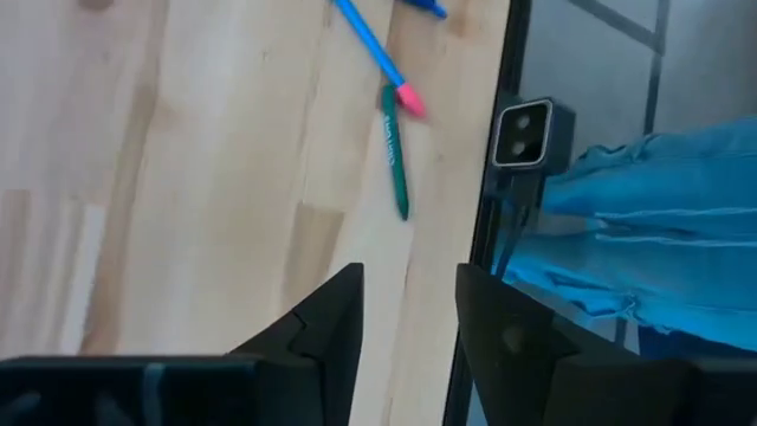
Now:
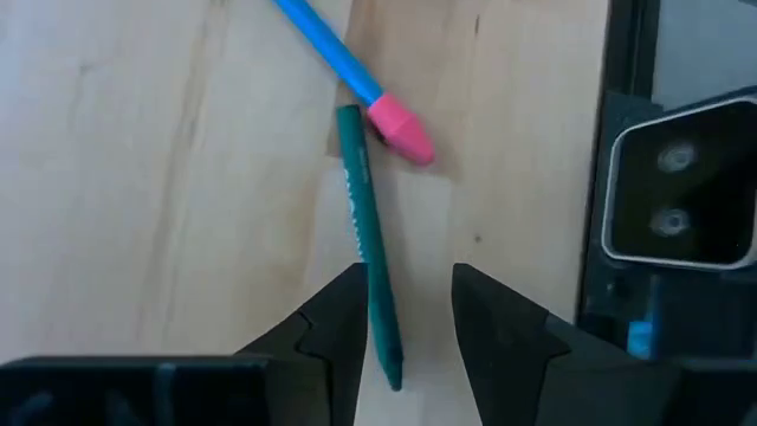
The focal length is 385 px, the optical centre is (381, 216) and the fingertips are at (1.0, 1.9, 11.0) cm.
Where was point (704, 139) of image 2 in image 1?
[532, 115]
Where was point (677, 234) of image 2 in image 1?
[520, 154]
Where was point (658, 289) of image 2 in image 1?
[513, 183]
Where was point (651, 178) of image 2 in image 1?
[513, 130]
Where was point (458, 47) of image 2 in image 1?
[435, 61]
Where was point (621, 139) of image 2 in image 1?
[502, 113]
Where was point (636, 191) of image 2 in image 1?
[507, 136]
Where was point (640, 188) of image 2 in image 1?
[509, 134]
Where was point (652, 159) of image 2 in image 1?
[514, 122]
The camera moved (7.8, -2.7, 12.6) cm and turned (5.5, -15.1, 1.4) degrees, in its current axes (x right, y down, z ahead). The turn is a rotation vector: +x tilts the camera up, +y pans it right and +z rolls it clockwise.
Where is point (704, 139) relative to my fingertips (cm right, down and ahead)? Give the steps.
Match in image 1: (532, 115)
Lens distortion: too large to triangulate
Estimated depth ≈ 9.8 cm
Right of the camera = (x - centre x) * depth / focal length = (704 - 381) * 9.8 / 385 = 8.2 cm
Down from the camera = (y - centre y) * depth / focal length = (139 - 216) * 9.8 / 385 = -2.0 cm
From the fingertips = (right, down, depth) - fingertips = (8.2, -2.0, 9.8) - (1.0, 1.9, 11.0) = (7.2, -3.9, -1.2) cm
If I closed now, would that point be between the fingertips? no
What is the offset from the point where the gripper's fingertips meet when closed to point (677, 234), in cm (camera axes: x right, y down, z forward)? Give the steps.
Match in image 1: (520, 154)
Lens distortion: small
Without the rotation = (520, 154) rotated by (-5.5, 15.1, -1.4) degrees = (646, 180)
Parallax in y = 180 - 234 = -54 px
Pixels from centre = 180 - 216 = -36 px
Depth = (focal length * move down - pixels from centre * move ahead) / parallax = (385 * (-2.7) - (-36) * 12.6) / (-54) = (-1039.5 - (-453.6)) / (-54) = -585.9 / (-54) = 10.8 cm
Right of the camera = (x - centre x) * depth / focal length = (677 - 381) * 10.8 / 385 = 8.3 cm
Down from the camera = (y - centre y) * depth / focal length = (234 - 216) * 10.8 / 385 = 0.5 cm
From the fingertips = (right, down, depth) - fingertips = (8.3, 0.5, 10.8) - (1.0, 1.9, 11.0) = (7.3, -1.4, -0.2) cm
If I closed now, would that point be between the fingertips? no
